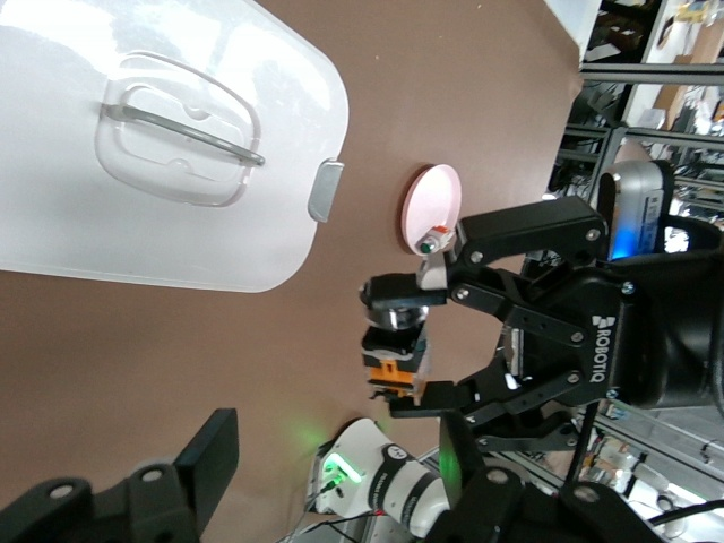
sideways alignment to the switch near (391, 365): 3 centimetres to the right
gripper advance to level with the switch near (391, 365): 15 centimetres
